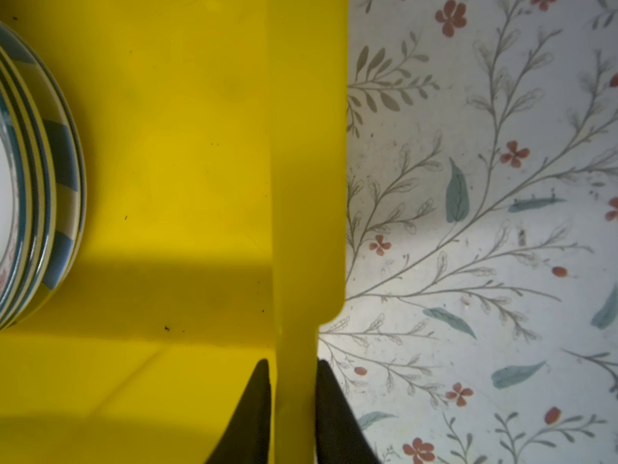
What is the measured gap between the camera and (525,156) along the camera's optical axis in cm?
15.3

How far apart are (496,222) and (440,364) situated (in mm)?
89

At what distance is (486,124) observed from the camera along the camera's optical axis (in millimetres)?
152

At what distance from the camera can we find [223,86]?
15.1 centimetres

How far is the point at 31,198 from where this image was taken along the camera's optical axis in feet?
0.42

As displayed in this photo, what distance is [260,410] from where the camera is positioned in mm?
69

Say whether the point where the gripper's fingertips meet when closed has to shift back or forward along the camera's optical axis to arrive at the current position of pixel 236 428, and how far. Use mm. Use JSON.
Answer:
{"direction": "back", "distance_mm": 32}

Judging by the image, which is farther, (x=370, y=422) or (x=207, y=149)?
(x=370, y=422)

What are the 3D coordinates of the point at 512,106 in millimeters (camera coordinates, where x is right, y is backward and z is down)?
(112, -151, -66)

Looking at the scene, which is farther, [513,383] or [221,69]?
[513,383]

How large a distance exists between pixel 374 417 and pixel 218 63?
0.23 m

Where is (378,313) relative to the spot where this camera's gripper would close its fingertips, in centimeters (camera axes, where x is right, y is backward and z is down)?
(5.1, -7.6, 0.0)

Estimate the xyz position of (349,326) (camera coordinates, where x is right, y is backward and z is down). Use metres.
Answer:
(0.026, -0.173, 0.058)

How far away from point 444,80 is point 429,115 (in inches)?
0.75

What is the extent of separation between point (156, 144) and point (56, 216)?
6.9cm

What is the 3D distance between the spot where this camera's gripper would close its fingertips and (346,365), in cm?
9.4

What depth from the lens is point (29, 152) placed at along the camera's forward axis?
0.13 m

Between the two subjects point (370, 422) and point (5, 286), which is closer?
point (5, 286)

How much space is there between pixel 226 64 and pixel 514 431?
10.89 inches

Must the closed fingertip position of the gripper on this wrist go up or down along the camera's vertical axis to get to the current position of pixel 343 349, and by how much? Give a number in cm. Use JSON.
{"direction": "down", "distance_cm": 2.4}

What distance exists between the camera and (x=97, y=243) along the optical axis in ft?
0.54

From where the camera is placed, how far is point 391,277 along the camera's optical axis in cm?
16.7

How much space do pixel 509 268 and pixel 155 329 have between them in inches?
8.87

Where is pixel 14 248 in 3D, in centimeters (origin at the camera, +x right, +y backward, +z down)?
(-15.7, -12.8, 0.8)

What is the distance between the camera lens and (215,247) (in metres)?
0.16
